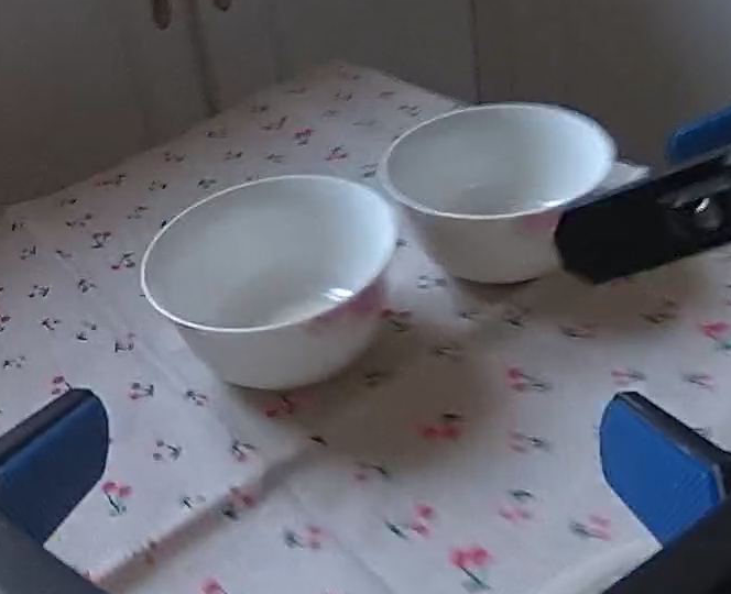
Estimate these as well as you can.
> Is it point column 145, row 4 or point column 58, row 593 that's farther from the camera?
Point column 145, row 4 is more distant.
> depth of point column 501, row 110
Its depth is about 411 mm.
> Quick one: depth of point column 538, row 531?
About 275 mm.
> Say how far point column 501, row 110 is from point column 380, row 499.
215 mm or so.
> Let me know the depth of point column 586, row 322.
About 353 mm from the camera.
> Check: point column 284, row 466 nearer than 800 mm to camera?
Yes
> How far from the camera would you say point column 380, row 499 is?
It's roughly 296 mm from the lens.
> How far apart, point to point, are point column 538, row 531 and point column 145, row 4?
I'd say 608 mm.
